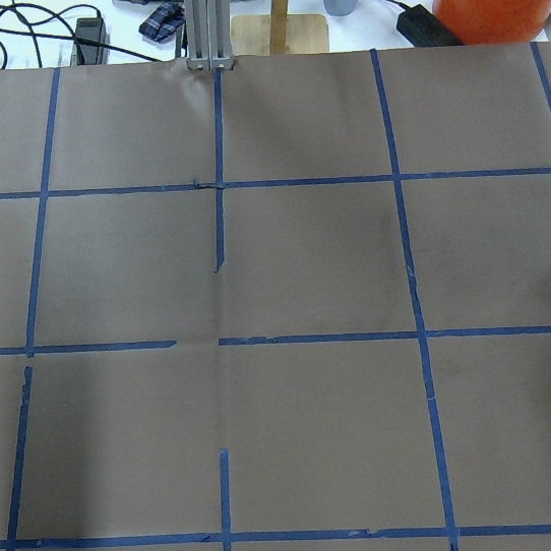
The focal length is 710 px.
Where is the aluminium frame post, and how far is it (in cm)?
(207, 10), 97.2 cm
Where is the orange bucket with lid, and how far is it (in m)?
(478, 16), 1.099 m
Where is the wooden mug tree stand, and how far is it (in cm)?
(282, 32), 115.0 cm
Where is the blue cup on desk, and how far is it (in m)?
(338, 1), 1.178 m
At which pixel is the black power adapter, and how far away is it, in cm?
(90, 46), 117.7 cm
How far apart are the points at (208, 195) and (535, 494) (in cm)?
55.4
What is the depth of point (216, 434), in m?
0.835
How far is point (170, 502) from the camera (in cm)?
80.4
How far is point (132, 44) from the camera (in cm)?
121.5
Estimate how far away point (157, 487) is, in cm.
81.0
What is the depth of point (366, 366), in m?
0.861
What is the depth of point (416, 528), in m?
0.777
